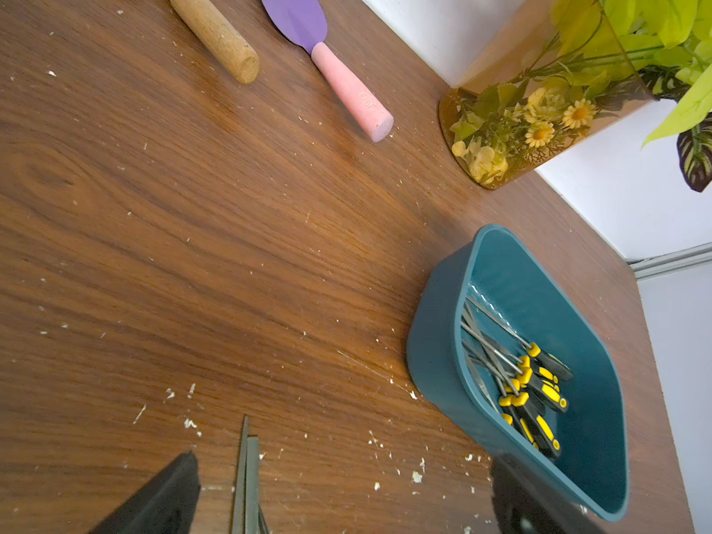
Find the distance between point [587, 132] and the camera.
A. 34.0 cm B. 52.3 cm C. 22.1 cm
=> A
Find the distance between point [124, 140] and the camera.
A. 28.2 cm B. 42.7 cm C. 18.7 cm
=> C
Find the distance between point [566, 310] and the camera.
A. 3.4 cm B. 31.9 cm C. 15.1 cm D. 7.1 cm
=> B
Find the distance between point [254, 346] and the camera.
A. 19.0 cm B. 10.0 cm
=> A
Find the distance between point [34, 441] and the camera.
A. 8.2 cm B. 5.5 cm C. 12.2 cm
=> C
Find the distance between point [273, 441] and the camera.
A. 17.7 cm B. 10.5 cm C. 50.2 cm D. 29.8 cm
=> A
